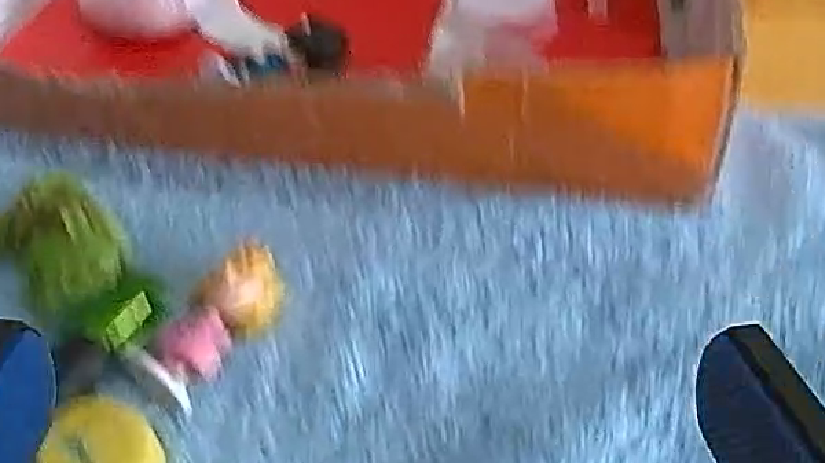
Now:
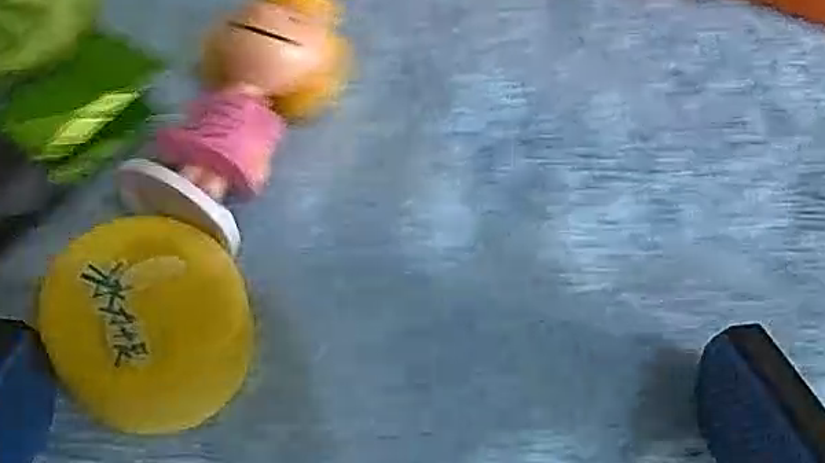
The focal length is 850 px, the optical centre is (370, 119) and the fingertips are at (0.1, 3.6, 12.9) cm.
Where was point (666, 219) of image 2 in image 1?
[499, 347]
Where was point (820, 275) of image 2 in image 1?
[613, 367]
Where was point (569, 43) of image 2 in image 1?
[431, 245]
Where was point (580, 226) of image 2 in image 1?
[449, 364]
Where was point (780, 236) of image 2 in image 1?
[582, 347]
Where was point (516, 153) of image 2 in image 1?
[400, 318]
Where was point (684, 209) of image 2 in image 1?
[511, 340]
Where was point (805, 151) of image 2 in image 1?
[600, 290]
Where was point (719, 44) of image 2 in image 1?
[535, 227]
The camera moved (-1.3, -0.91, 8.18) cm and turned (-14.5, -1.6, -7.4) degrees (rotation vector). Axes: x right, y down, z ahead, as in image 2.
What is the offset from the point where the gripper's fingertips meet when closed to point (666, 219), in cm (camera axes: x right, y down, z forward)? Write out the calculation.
In image 1: (499, 347)
Lens distortion: small
Without the rotation = (499, 347) rotated by (14.5, 1.6, 7.4) degrees = (502, 143)
Parallax in x = 502 − 666 = -164 px
Pixels from centre = 502 − 370 = 132 px
Depth = (focal length × move right − pixels from centre × move ahead) / parallax = (850 × (-1.3) − 132 × 8.18) / (-164) = (-1105 − 1079.76) / (-164) = -2184.76 / (-164) = 13.3 cm
Right of the camera ≈ 4.9 cm
Down from the camera ≈ 1.6 cm
From the fingertips = (right, down, depth) − fingertips = (4.9, 1.6, 13.3) − (0.1, 3.6, 12.9) = (4.8, -2.0, 0.4) cm
Between the fingers? no
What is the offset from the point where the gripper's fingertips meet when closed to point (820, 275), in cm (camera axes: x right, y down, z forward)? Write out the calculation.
In image 1: (613, 367)
Lens distortion: too large to triangulate
Depth by eye ≈ 12.7 cm
Right of the camera ≈ 7.6 cm
Down from the camera ≈ 2.6 cm
From the fingertips = (right, down, depth) − fingertips = (7.6, 2.6, 12.7) − (0.1, 3.6, 12.9) = (7.5, -1.0, -0.2) cm
Between the fingers? no
